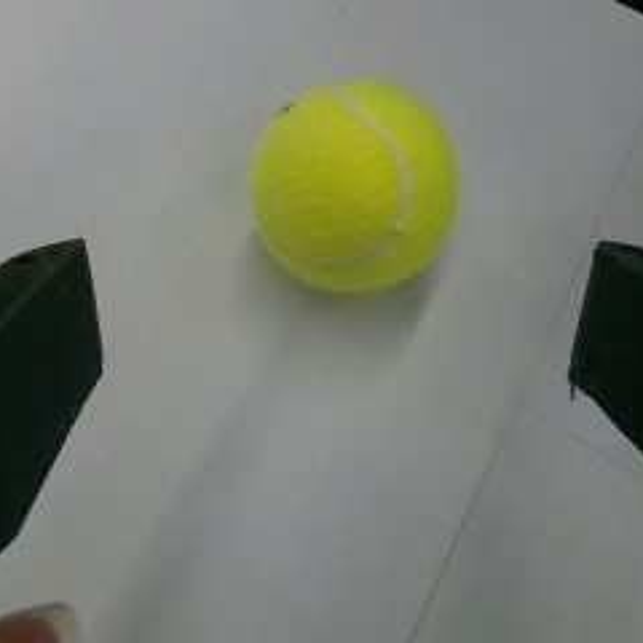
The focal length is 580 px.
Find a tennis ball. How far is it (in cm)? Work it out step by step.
Position in the image: (352, 167)
Edge pixels: (353, 81), (353, 290)
Span in the image = 290 - 81 = 209 px
Actual span ≈ 6.1 cm
Distance from the camera = focal length × actual span / span in the image = 580 × 6.1 / 209 = 16.9 cm
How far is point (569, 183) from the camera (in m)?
0.252
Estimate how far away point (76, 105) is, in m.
0.230
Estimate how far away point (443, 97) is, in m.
0.263
